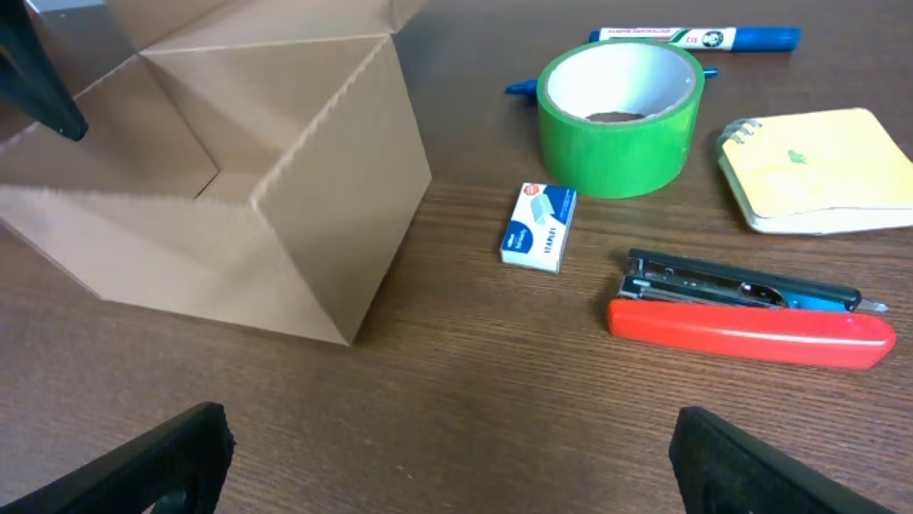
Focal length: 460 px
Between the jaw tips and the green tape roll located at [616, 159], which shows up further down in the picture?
The jaw tips are further down in the picture.

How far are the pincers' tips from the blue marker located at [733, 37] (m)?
0.358 m away.

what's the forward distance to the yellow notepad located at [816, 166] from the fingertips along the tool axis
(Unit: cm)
Around 16.4 cm forward.

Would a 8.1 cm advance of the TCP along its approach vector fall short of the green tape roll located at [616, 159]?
Yes

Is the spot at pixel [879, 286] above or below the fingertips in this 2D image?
The spot at pixel [879, 286] appears above the fingertips in the 2D image.

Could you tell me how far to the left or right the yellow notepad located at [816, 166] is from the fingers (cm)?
Best guess: 18.7 cm right.

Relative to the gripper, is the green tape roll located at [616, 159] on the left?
No

